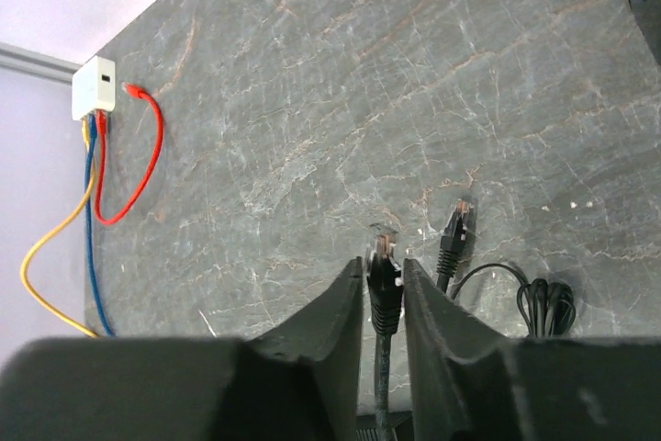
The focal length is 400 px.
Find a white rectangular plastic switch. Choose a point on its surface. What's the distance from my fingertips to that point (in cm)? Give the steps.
Where the fingertips would meet: at (384, 267), depth ~ 14.9 cm
White rectangular plastic switch: at (95, 75), depth ~ 54.1 cm
Ahead = object depth - fingertip depth = 54.1 - 14.9 = 39.2 cm
Right of the fingertips ~ -40.1 cm
Down from the fingertips ~ -21.9 cm
Straight-line distance = sqrt(ahead**2 + right**2 + down**2) = sqrt(39.2**2 + (-40.1)**2 + (-21.9)**2) = 60.2 cm
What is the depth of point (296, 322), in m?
0.09
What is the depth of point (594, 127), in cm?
19.0
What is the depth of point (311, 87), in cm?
30.9
